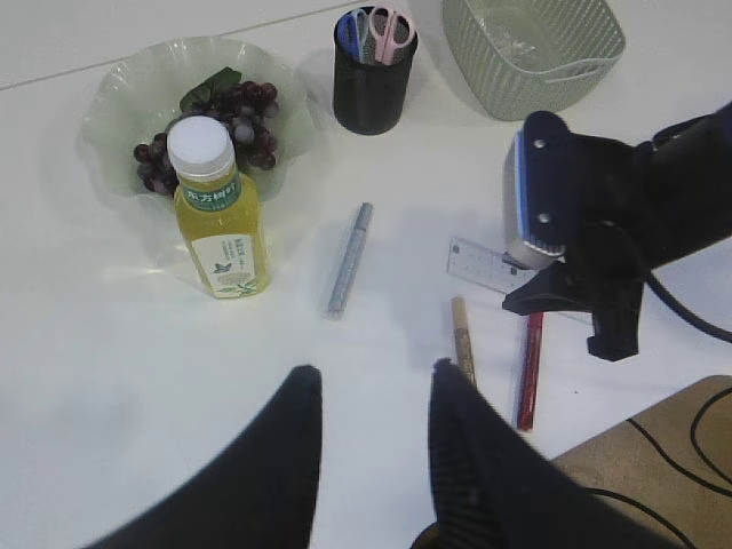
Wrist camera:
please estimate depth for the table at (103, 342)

Somewhere near 500 millimeters.

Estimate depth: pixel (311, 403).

101 millimeters.

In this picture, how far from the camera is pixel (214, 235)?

It's 415 millimeters away.

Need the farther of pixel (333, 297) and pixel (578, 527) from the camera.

Probably pixel (333, 297).

